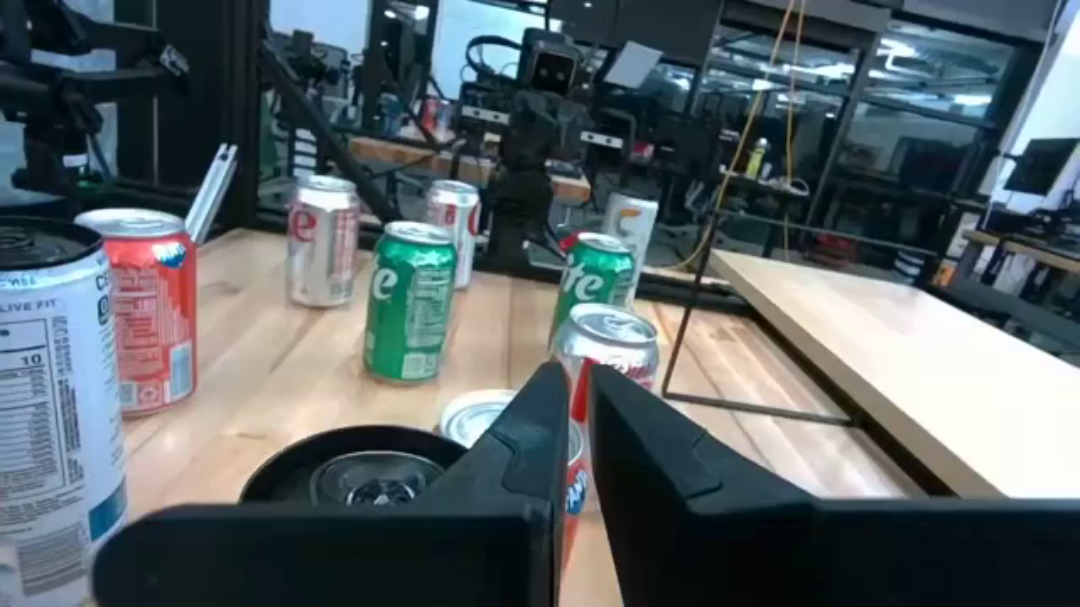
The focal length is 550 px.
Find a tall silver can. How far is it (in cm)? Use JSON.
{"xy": [324, 204], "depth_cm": 51.2}
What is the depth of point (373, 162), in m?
1.920
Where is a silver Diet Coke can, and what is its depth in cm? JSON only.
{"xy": [451, 194], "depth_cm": 62.4}
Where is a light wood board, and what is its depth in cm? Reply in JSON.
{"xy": [966, 393], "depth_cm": 26.5}
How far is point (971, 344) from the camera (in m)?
0.347
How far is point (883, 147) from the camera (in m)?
4.633
